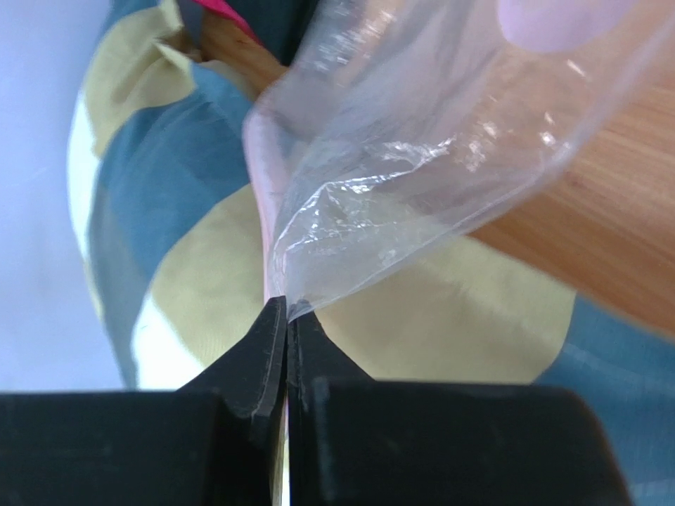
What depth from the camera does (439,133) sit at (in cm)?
26.8

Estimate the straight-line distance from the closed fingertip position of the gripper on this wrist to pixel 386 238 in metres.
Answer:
0.086

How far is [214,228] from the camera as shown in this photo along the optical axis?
27.1 cm

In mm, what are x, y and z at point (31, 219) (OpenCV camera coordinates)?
(-443, -48, 608)

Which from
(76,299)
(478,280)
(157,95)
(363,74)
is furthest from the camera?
(76,299)

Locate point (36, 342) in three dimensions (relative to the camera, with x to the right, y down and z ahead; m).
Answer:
(-0.524, 0.157, 0.732)

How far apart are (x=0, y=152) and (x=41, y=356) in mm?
395

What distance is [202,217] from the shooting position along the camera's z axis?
0.278m

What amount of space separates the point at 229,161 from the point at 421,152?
12.6cm

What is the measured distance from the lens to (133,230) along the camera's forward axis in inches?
12.32

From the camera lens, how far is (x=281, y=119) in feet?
1.063

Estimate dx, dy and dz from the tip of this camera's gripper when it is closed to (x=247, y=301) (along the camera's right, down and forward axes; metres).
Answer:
(-0.031, 0.009, 0.088)

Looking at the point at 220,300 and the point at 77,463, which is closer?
the point at 77,463

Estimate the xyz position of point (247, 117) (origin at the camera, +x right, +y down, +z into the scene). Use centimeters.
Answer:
(-6.6, -9.9, 32.5)

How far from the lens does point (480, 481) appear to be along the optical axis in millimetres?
31

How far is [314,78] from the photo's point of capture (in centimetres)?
33.7

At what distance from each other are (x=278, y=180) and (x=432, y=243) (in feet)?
0.336

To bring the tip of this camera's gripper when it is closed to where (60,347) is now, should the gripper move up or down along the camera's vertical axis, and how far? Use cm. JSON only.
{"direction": "down", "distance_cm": 15.5}

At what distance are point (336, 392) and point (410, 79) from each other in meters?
0.282

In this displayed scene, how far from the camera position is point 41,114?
54.1 cm

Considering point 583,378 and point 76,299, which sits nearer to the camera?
point 583,378

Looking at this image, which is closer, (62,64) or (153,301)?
(153,301)

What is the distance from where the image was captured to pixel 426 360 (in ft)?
0.611

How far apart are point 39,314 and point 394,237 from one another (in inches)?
28.31

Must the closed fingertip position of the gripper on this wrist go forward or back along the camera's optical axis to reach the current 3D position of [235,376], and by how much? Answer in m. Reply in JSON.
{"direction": "back", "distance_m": 0.068}

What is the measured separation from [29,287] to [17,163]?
0.707 feet

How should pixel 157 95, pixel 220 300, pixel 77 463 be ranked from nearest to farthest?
pixel 77 463, pixel 220 300, pixel 157 95
